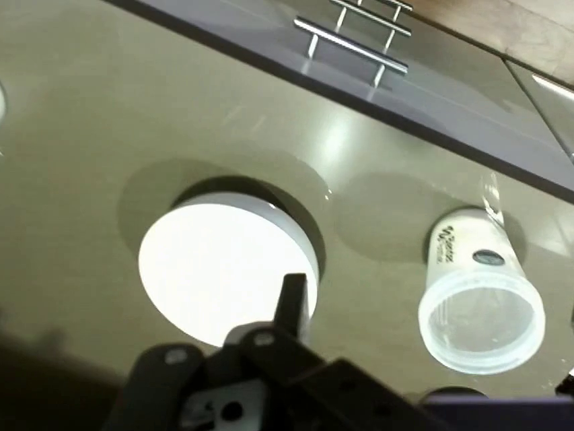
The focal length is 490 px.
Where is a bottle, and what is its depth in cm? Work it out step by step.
Location: (477, 259)
Edges: (419, 323), (522, 269)
Apparent size = √((522 - 419)² + (323 - 269)²) = 116 px
True size ≈ 8.6 cm
Depth = focal length × true size / apparent size = 490 × 8.6 / 116 = 36.3 cm
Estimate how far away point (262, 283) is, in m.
0.45
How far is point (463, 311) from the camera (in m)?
0.38
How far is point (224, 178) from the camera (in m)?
0.47
